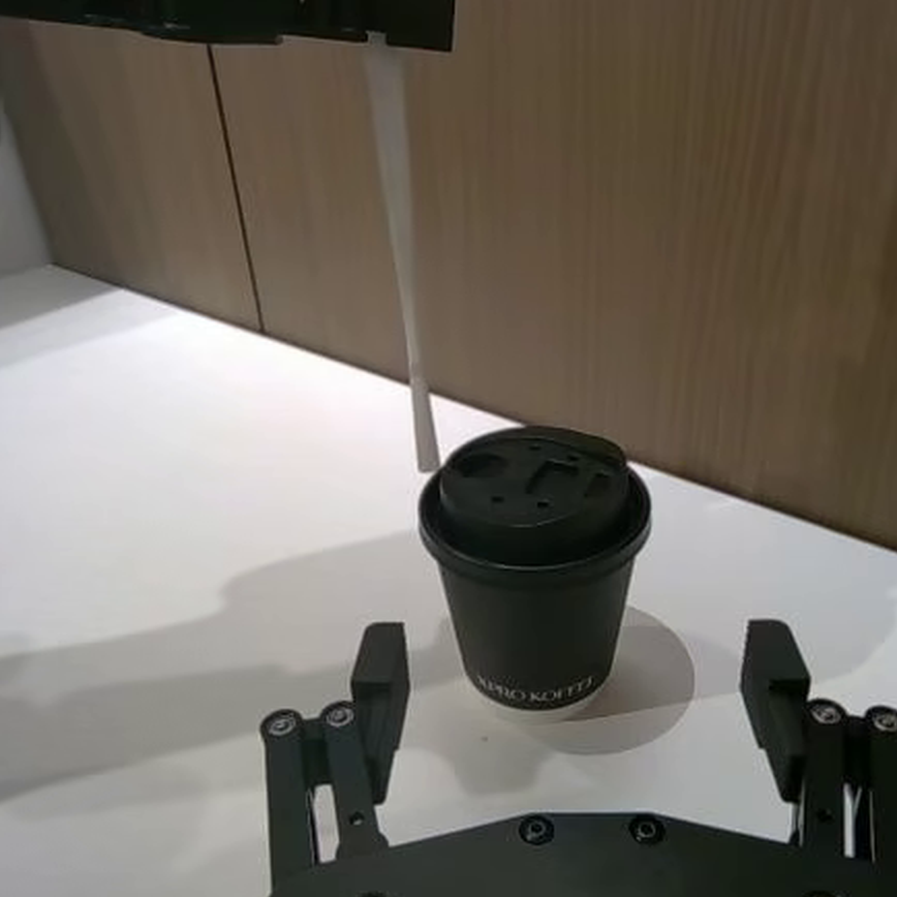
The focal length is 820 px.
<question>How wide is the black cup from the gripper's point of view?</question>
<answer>7.0 centimeters</answer>
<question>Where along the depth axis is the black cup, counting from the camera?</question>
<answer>28.9 centimeters</answer>
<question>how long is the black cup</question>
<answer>11.4 centimeters</answer>
